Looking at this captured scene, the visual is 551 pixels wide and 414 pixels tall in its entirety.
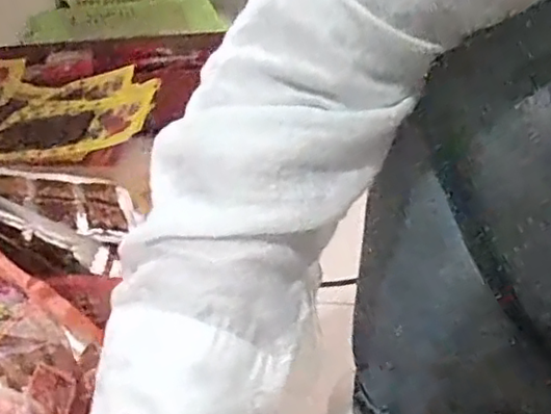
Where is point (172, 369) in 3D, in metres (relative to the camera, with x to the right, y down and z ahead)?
(-0.039, 0.062, 0.247)

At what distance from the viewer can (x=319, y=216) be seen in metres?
0.278

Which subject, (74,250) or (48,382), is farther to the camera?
(74,250)

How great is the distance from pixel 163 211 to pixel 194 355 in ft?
0.205

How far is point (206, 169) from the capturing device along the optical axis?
0.883 ft

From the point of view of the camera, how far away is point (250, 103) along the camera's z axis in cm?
27.0

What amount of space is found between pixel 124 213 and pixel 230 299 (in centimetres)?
31.1

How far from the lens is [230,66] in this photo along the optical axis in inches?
10.95

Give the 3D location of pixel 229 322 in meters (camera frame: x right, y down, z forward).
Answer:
(-0.019, 0.046, 0.262)

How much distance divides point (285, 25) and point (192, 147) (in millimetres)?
61

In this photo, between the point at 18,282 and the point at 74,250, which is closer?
the point at 18,282

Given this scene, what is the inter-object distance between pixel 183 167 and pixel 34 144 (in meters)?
0.422

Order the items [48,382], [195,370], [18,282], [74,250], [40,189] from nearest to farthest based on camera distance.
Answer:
[195,370] → [48,382] → [18,282] → [74,250] → [40,189]

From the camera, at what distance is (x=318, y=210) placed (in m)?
0.278

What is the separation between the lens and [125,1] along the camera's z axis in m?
1.043

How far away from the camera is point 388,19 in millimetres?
258

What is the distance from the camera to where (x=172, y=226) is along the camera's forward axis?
10.66 inches

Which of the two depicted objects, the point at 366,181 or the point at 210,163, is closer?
the point at 210,163

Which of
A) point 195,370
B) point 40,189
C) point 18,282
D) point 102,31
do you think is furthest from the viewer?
point 102,31

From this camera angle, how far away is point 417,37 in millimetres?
263

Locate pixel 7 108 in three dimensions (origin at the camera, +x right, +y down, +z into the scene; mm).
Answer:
(-280, -103, 672)

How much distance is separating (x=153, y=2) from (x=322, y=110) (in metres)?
0.857

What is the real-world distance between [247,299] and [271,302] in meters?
0.013
